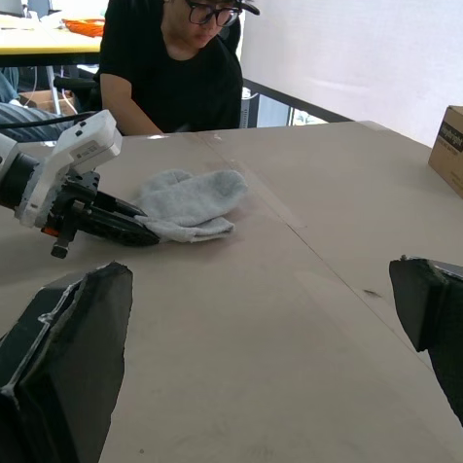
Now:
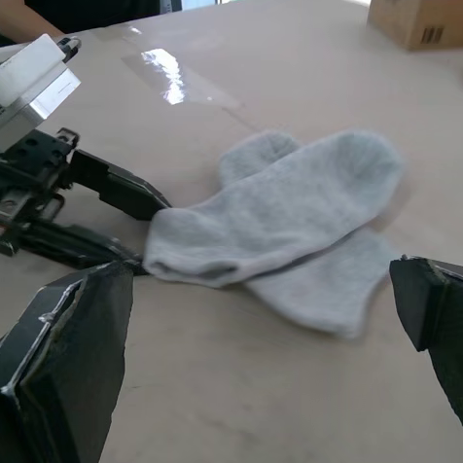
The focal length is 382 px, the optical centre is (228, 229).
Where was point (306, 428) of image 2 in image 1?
out of view
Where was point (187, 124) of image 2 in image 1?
[253, 235]
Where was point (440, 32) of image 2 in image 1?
out of view
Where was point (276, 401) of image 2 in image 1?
out of view
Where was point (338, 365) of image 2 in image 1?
out of view
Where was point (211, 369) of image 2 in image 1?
out of view
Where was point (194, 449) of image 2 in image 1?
out of view
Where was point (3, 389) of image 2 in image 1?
on the gripper
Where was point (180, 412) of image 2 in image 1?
out of view
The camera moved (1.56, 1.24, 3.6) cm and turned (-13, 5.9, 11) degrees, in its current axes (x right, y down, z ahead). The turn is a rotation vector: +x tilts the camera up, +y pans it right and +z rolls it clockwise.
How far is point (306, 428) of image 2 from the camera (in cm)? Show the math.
Same point in image 1: out of view, so can't triangulate
Depth ≈ 15.1 cm
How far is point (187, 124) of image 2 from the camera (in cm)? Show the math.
Same point in image 1: (253, 235)
Lens distortion: small
Corrected for the turn = (253, 235) rotated by (13, -5.9, -11) degrees = (206, 146)
Parallax in y = 146 - 124 = 22 px
Pixels from centre = 146 - 229 = -83 px
Depth = (focal length × move down - pixels from centre × move ahead) / parallax = (382 × 1.24 - (-83) × 3.6) / 22 = (473.68 - (-298.8)) / 22 = 772.48 / 22 = 35.1 cm
